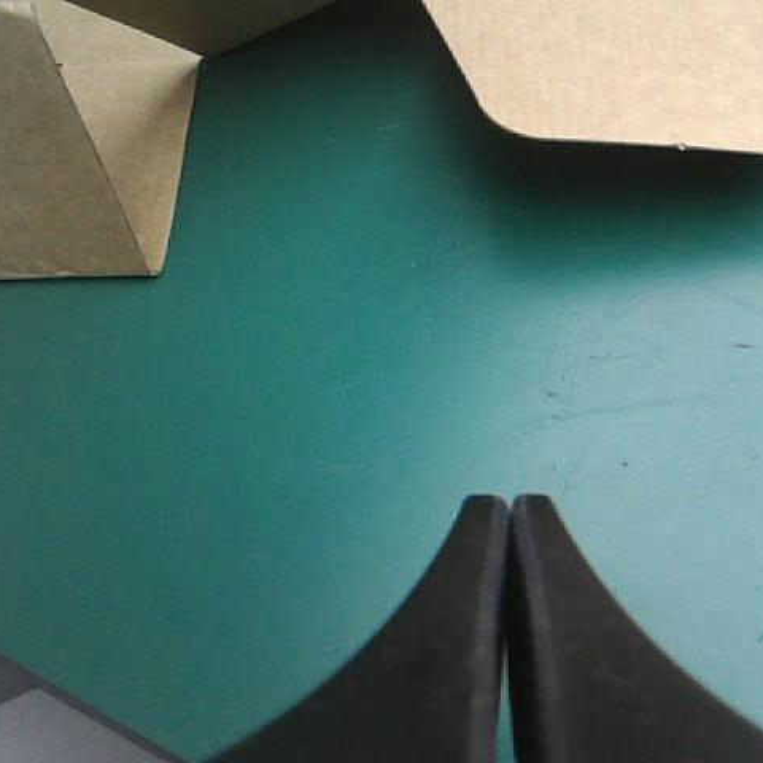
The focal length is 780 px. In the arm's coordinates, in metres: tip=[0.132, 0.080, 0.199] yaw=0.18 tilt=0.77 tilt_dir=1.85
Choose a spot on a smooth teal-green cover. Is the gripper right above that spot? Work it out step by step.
Smooth teal-green cover: pixel (414, 309)
Where the gripper would land: (538, 614)
Error right in the image ≈ -0.045 m
Error up in the image ≈ 0.102 m
Image right, in the arm's axes = (cos(yaw), sin(yaw)) = (cos(0.18), sin(0.18)) = (0.984, 0.179)
Image up, in the arm's axes = (-sin(yaw), cos(yaw)) = (-0.179, 0.984)
Move = error right × image right + error up × image up = -0.045 × (0.984, 0.179) + 0.102 × (-0.179, 0.984) = (-0.063, 0.092) m
New position = tip + move = (0.132, 0.080) + (-0.063, 0.092) = (0.069, 0.172) m
Length of the move = √((-0.063)² + 0.092²) = 0.112 m
Lined up (within 0.02 m)? 0.112 ≥ 0.02, so no
